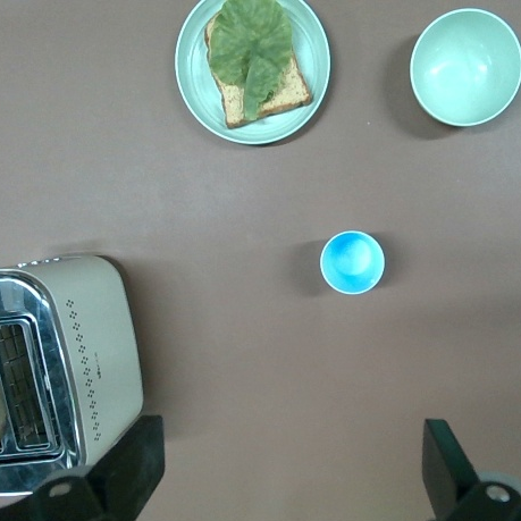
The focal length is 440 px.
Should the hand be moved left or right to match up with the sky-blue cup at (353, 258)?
The sky-blue cup at (353, 258) lies to the gripper's right.
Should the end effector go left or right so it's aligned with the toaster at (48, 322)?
From the hand's current position, the toaster at (48, 322) is to the left.
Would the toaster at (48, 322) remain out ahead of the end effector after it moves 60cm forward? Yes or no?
No.
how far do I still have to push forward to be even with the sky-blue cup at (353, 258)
To be level with the sky-blue cup at (353, 258), the gripper must still advance 44cm.
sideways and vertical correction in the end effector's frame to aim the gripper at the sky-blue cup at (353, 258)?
The in-plane displacement from the gripper axis to the sky-blue cup at (353, 258) amounts to 5cm to the right and 5cm up.
